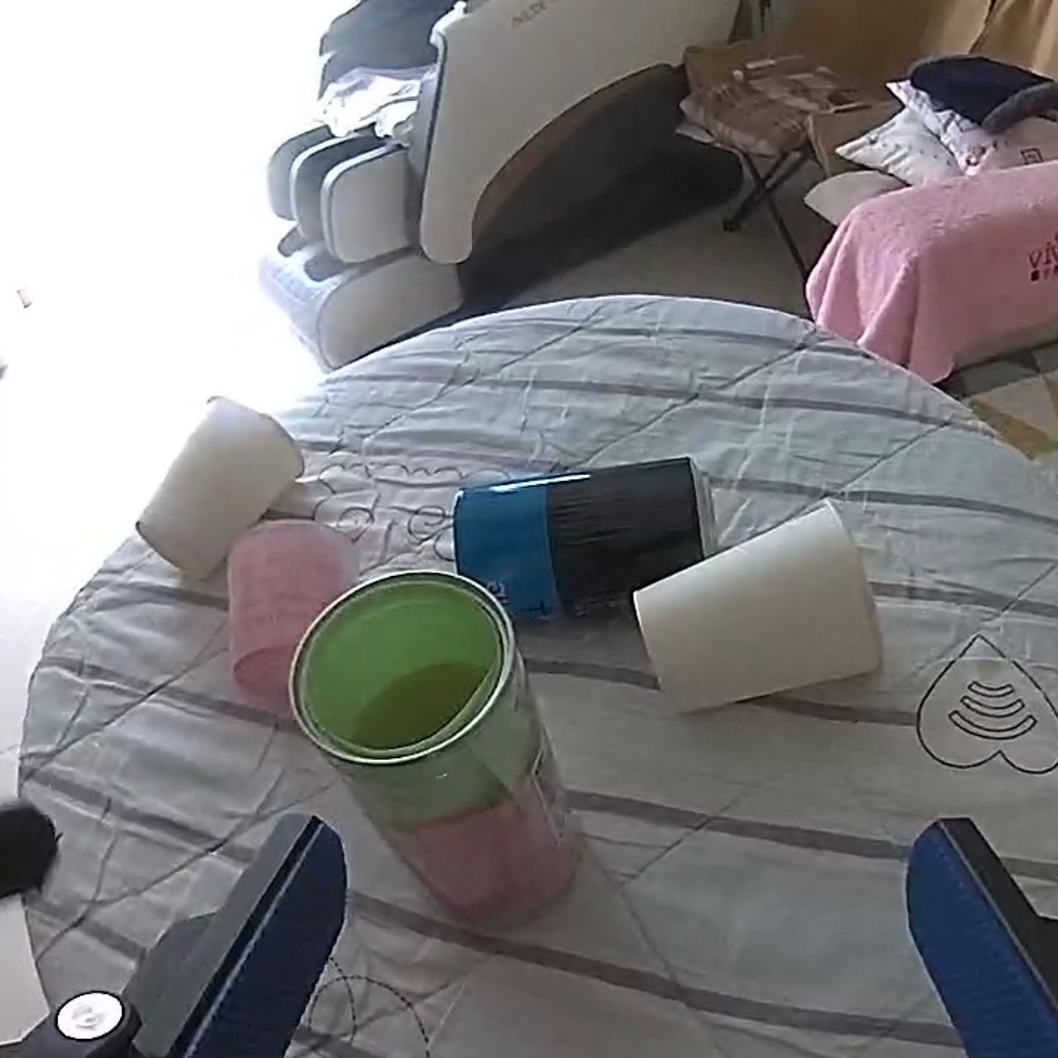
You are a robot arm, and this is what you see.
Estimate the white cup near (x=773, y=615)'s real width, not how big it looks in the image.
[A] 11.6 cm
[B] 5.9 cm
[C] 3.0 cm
[B] 5.9 cm
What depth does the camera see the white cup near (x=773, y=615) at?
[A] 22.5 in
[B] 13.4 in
[B] 13.4 in
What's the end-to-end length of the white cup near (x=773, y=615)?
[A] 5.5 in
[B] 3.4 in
[B] 3.4 in
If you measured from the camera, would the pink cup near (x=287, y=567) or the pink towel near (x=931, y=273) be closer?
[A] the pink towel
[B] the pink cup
[B] the pink cup
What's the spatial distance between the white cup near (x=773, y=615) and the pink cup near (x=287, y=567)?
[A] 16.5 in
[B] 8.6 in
[B] 8.6 in
